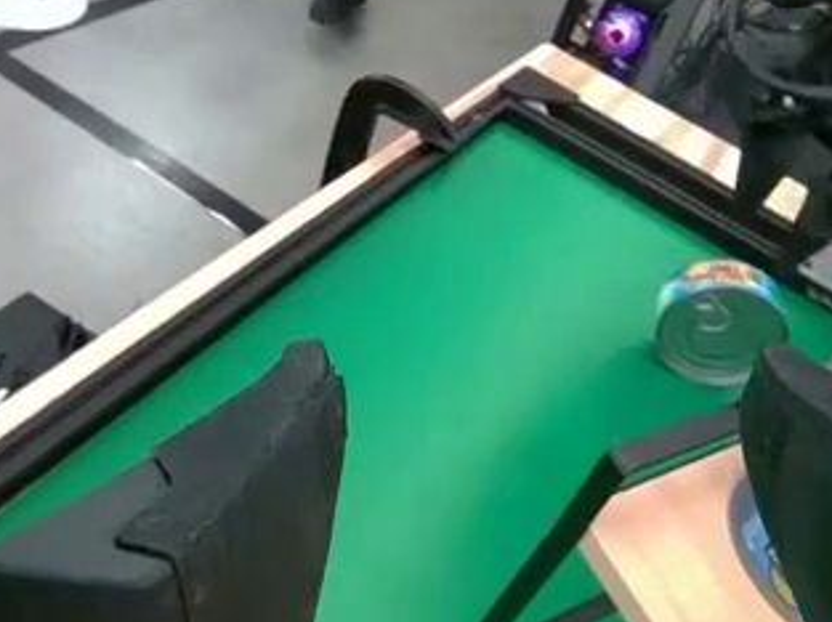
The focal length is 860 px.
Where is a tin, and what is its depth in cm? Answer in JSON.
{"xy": [721, 322], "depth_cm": 58.2}
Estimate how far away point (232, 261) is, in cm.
53.0
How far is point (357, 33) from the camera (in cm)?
253.9
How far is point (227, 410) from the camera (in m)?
0.085
